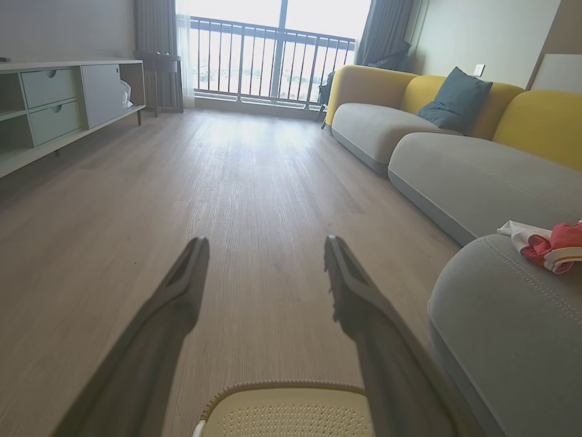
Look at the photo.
Q: What's the distance to the point at (330,369) from the camera position?
A: 0.652m
Q: What's the distance to the point at (459,147) from the camera position?
A: 1.321m
Q: What's the distance to the point at (285,170) from the camera position?
A: 1.726m
Q: What's the distance to the point at (319,377) from the camera position?
A: 0.627m
Q: What's the distance to the point at (474,199) from the camera position?
A: 1.093m
Q: What's the distance to the point at (85,281) from the camera position?
A: 0.752m
Q: How far does the point at (150,143) lie from the point of view of this shot?
A: 1.814m
Q: In the actual world, the point at (319,377) is how far from the point at (330,369)?
A: 0.036m
